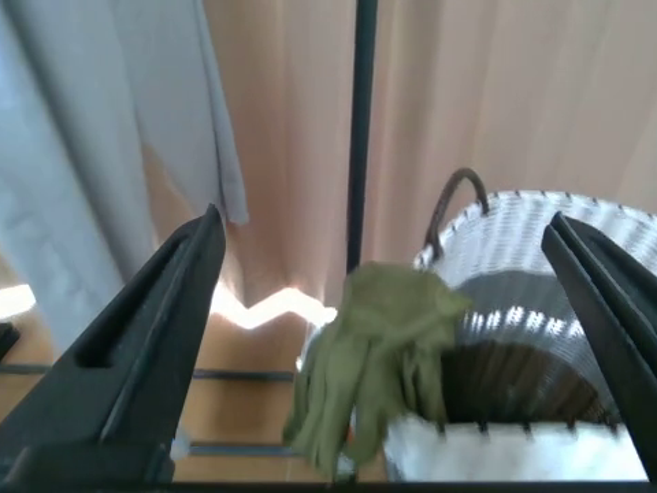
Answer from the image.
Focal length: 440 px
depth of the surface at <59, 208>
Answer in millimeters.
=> 410 millimetres.
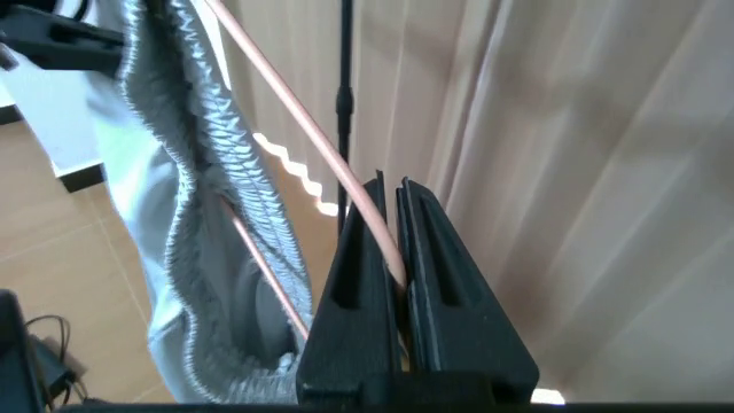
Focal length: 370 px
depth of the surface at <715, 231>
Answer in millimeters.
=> 605 millimetres.
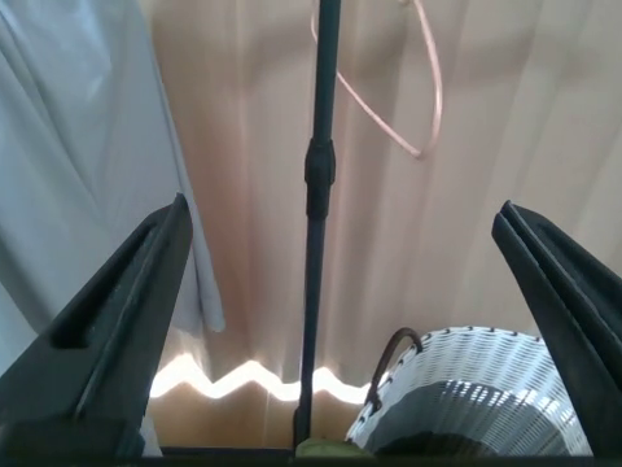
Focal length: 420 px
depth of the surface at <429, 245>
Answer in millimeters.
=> 936 millimetres.
